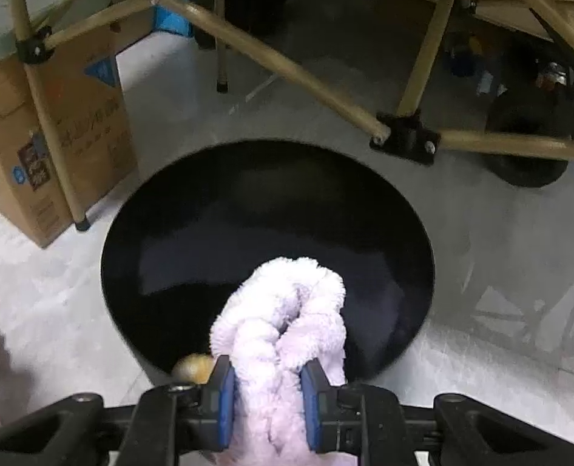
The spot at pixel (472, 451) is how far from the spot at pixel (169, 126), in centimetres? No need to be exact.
82
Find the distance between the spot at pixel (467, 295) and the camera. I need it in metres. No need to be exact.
0.60
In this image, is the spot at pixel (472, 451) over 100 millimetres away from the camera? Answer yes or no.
no
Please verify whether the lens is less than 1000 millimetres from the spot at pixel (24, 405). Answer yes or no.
yes
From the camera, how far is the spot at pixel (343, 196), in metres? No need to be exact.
0.37
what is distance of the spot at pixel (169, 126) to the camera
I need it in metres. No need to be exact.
0.81
